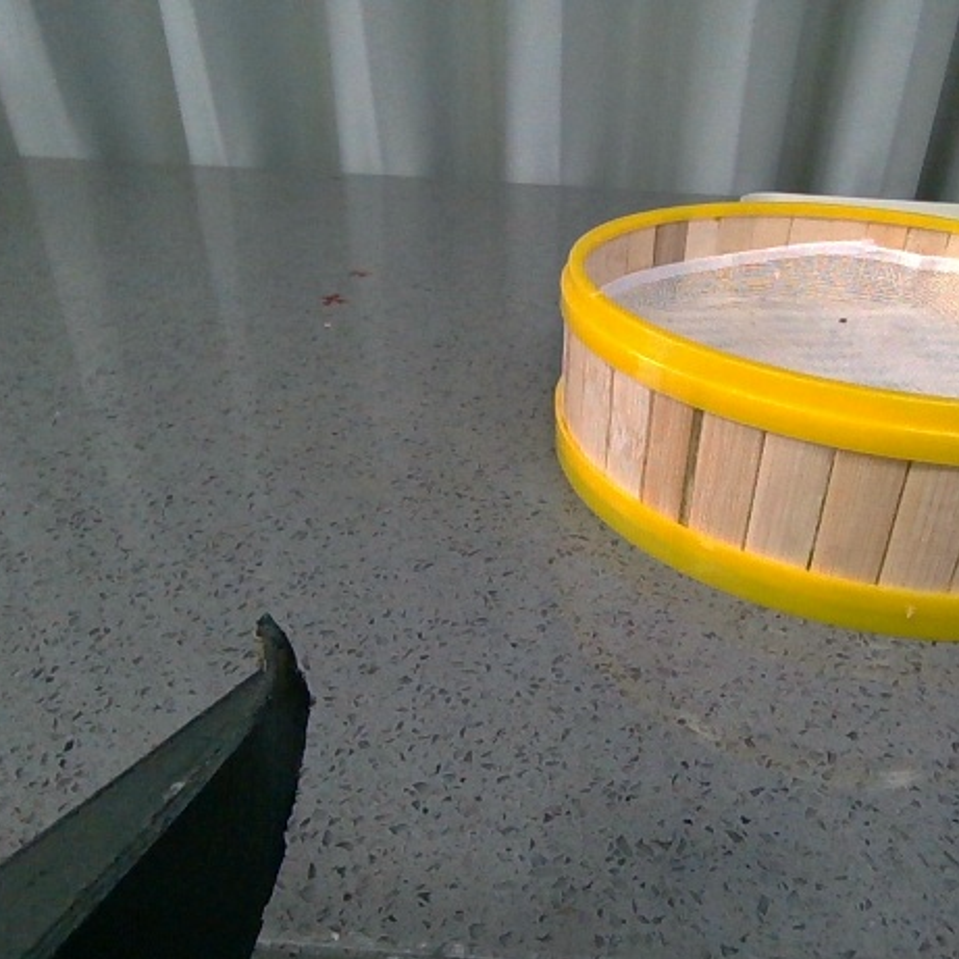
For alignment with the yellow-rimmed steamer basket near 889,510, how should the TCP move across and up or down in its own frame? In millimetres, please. 70 to the right and 33 down
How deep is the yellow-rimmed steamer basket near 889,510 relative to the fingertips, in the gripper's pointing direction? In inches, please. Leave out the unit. 4.0
